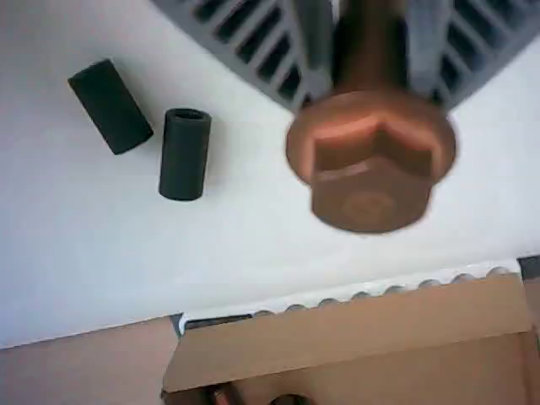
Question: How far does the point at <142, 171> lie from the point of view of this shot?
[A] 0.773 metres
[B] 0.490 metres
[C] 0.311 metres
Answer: C

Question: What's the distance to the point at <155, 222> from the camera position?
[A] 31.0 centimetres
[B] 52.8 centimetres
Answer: A

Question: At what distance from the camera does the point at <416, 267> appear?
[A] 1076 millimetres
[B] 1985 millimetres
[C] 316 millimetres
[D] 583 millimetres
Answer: C

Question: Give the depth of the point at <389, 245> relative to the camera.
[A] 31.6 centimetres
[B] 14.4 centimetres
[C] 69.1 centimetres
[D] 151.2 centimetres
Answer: A

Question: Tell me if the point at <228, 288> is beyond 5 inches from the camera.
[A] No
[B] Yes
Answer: B

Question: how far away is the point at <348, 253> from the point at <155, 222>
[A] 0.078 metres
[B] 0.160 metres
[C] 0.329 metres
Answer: B

